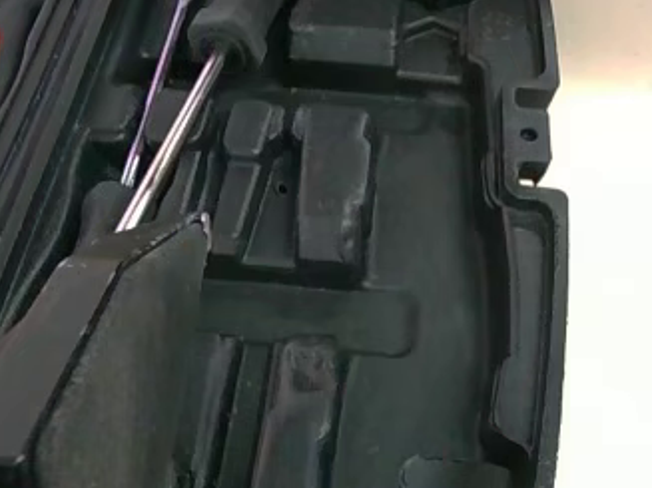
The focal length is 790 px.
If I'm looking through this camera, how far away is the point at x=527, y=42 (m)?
Maybe 0.247m.
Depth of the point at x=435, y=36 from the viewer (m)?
Close to 0.259m.
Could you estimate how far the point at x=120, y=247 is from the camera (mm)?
86mm or so.
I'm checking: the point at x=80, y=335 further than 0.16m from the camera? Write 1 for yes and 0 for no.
0
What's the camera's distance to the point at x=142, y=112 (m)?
Looks like 0.241m.
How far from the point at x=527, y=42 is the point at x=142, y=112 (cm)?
It's about 12.2cm.
